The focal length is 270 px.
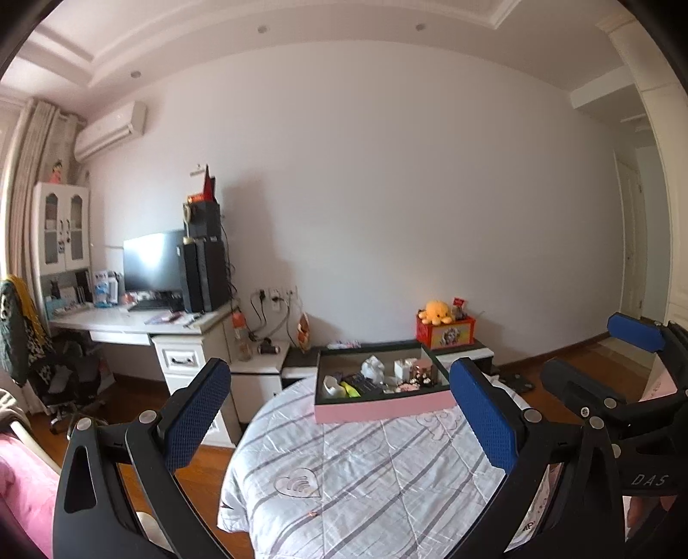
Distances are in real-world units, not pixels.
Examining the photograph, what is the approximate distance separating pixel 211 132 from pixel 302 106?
2.074ft

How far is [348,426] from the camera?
441mm

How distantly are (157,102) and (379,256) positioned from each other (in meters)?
2.105

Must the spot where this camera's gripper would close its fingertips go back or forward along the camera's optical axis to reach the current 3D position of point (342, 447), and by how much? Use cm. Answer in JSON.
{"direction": "forward", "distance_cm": 25.2}

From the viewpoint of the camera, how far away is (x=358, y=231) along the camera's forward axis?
5.059 feet

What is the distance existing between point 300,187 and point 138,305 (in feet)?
4.299

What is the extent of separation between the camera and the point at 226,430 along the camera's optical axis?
1133 mm

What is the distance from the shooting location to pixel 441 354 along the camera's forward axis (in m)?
1.368

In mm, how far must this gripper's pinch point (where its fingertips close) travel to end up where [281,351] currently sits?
1417

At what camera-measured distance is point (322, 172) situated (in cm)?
149.0

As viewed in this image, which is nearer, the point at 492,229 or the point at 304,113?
the point at 304,113

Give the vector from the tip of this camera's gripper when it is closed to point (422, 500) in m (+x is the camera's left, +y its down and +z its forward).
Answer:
(-0.113, 0.256, 0.121)

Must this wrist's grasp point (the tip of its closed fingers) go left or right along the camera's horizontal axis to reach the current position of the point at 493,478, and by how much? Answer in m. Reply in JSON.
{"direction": "right", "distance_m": 0.226}

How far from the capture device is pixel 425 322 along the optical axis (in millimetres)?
1429

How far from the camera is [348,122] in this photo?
145.1 centimetres

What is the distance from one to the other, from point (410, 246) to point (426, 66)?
1406mm

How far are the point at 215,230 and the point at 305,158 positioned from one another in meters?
0.683

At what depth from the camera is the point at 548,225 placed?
1.566 m

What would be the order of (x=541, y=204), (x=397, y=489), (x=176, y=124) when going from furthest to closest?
(x=541, y=204) > (x=176, y=124) > (x=397, y=489)

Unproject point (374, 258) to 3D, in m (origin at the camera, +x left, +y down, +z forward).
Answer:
(-0.219, -0.143, 1.564)

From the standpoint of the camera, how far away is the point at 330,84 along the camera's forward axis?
1407 millimetres

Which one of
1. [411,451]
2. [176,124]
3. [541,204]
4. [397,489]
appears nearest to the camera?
[397,489]

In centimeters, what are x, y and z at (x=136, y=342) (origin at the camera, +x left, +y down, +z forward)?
(100.6, 29.7, 102.5)

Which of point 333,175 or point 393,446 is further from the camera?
point 333,175

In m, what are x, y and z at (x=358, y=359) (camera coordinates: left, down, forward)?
(-0.055, 0.203, 0.678)

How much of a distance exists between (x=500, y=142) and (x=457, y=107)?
0.407m
